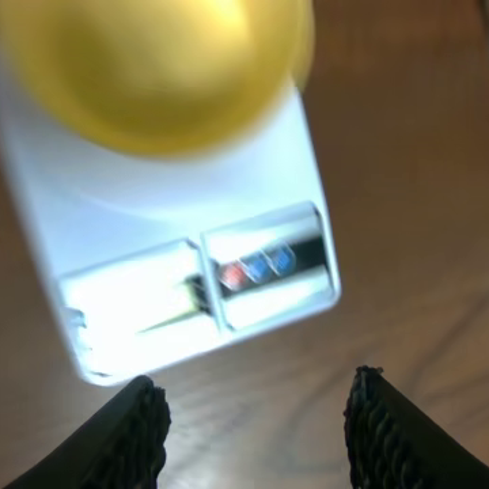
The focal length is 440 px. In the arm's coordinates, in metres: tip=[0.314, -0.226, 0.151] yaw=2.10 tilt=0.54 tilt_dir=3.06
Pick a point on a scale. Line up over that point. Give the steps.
Scale: pixel (182, 249)
Where the gripper would land: (167, 303)
Error right in the image ≈ 0.007 m
Error up in the image ≈ 0.028 m
Image right, in the arm's axes = (cos(yaw), sin(yaw)) = (cos(2.10), sin(2.10)) = (-0.505, 0.863)
Image up, in the arm's axes = (-sin(yaw), cos(yaw)) = (-0.863, -0.505)
Move = error right × image right + error up × image up = 0.007 × (-0.505, 0.863) + 0.028 × (-0.863, -0.505) = (-0.028, -0.008) m
New position = tip + move = (0.314, -0.226) + (-0.028, -0.008) = (0.286, -0.234) m
Length of the move = √((-0.028)² + (-0.008)²) = 0.029 m
Lined up before moving (within 0.02 m)? 0.029 ≥ 0.02, so no
